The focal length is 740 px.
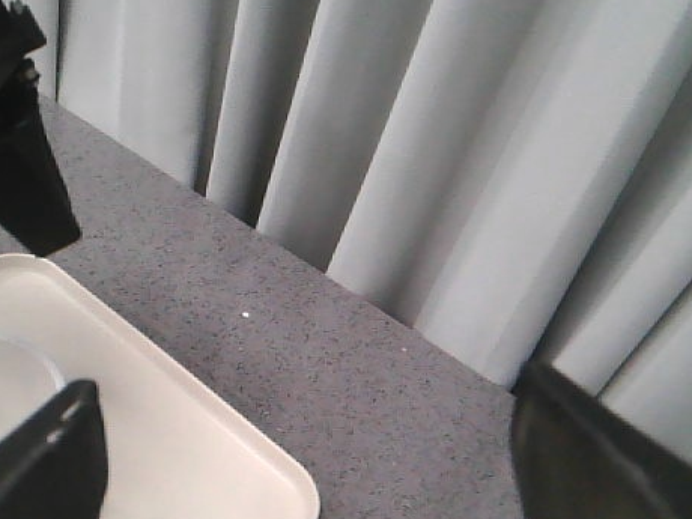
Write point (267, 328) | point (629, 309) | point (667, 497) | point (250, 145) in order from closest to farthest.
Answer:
point (667, 497) → point (629, 309) → point (267, 328) → point (250, 145)

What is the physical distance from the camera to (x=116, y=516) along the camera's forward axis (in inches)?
16.50

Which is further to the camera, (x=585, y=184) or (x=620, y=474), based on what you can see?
(x=585, y=184)

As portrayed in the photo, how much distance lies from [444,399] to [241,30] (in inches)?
13.41

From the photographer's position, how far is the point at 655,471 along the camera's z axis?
8.4 centimetres

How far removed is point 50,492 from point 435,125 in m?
0.51

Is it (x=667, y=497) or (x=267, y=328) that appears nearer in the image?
(x=667, y=497)

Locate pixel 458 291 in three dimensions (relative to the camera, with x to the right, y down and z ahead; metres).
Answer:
(0.093, 0.026, 0.626)

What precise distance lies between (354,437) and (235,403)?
86 mm

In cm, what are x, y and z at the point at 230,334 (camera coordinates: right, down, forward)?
(-8.9, 5.8, 56.9)

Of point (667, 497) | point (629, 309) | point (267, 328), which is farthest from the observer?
point (267, 328)

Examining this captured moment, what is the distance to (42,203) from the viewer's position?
340 mm

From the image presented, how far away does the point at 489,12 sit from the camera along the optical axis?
1.715 ft

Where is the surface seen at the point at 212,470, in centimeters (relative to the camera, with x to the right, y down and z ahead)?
(-8.2, 13.0, 46.2)

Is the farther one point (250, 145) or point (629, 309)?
point (250, 145)

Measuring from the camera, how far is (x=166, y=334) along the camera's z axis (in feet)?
1.79

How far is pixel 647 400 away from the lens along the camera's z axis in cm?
56.2

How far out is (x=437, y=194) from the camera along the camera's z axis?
24.17 inches

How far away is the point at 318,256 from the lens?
0.72 metres

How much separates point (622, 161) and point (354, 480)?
27.5 centimetres

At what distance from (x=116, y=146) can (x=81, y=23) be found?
128 millimetres

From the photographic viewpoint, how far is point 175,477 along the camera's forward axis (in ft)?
1.48

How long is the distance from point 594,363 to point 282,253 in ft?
0.91
